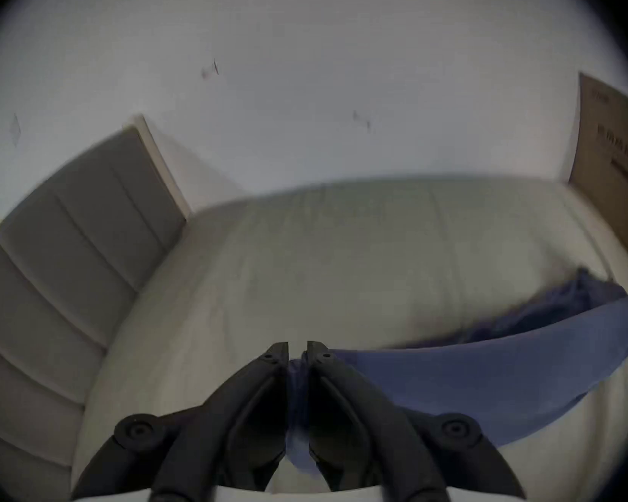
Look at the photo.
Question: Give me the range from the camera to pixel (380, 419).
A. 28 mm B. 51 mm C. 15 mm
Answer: B

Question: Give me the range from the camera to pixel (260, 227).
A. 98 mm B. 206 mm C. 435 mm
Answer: C

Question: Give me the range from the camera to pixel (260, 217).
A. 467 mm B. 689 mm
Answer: A

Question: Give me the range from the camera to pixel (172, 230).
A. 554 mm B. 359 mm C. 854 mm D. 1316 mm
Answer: A

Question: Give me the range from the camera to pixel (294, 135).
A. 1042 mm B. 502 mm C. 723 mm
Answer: B

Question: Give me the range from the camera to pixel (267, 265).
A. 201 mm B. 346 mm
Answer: B

